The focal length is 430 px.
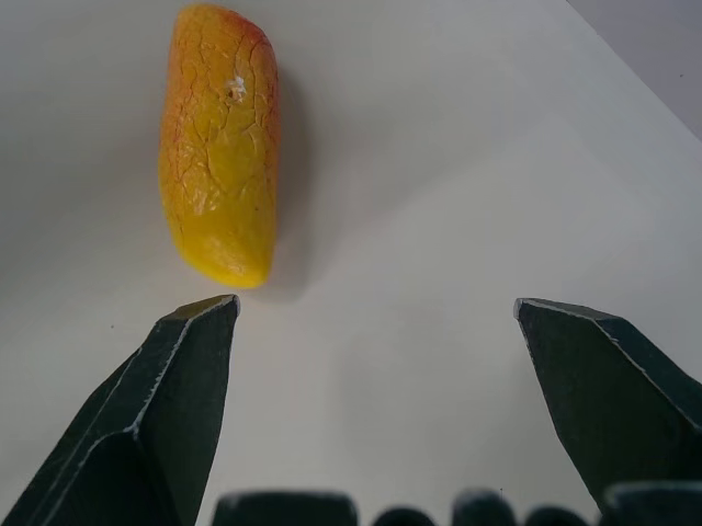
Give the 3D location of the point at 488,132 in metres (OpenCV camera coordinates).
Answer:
(0.074, -0.068, 0.223)

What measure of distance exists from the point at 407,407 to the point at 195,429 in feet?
0.390

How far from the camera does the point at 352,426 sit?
169 millimetres

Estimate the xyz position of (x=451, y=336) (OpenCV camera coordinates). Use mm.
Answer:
(46, 32, 188)

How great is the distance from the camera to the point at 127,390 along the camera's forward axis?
61 millimetres

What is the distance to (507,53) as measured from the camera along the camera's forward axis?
0.786ft

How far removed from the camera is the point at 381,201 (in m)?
0.200

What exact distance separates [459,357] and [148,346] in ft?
0.470

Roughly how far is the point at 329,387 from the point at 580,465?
0.352ft

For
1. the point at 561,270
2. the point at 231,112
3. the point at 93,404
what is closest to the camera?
the point at 93,404

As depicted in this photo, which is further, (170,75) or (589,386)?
(170,75)

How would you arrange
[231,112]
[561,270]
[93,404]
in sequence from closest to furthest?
[93,404] < [231,112] < [561,270]

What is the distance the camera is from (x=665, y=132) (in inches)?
9.79

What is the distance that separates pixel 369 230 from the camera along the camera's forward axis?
0.196m

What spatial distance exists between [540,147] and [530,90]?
0.035m

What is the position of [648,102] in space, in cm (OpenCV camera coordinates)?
(17.9, -9.5, 25.2)

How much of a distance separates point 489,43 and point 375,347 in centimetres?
18.2

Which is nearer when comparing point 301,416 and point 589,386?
point 589,386

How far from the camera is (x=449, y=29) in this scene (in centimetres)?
23.5

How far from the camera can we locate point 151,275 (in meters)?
0.173

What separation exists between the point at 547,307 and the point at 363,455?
106mm

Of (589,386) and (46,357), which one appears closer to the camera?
(589,386)

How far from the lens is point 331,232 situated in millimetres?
192
